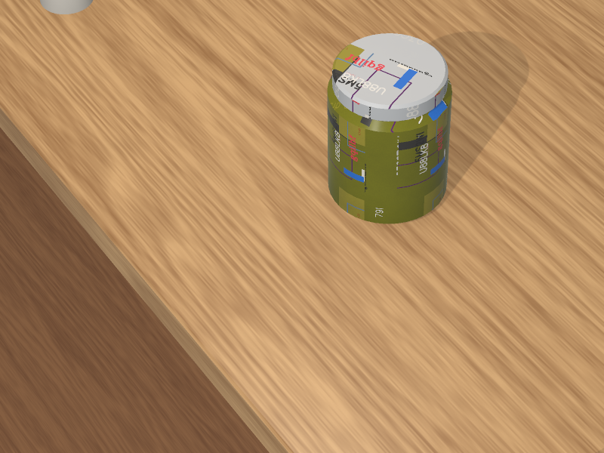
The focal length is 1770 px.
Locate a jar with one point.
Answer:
(388, 128)

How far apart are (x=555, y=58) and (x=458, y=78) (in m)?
0.08

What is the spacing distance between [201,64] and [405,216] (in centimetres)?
24.0

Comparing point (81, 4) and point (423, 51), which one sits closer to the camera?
point (423, 51)

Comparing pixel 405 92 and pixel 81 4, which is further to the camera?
pixel 81 4

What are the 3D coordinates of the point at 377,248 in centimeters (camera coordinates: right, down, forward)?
(5.4, 1.6, 126.1)

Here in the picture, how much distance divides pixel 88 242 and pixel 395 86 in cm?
112.8

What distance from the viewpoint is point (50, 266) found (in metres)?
2.25

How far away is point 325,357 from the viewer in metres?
1.19

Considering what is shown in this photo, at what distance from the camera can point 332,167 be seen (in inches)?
49.91

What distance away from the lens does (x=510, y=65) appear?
4.590ft

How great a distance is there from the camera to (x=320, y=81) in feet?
4.56

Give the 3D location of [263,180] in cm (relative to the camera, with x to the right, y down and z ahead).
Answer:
(-2.8, -3.4, 131.2)

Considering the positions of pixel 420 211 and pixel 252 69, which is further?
pixel 252 69

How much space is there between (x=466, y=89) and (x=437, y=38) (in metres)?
0.07

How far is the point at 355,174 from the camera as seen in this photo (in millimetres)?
1245

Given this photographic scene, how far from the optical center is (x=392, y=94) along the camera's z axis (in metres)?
1.20

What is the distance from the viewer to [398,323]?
1.21 m
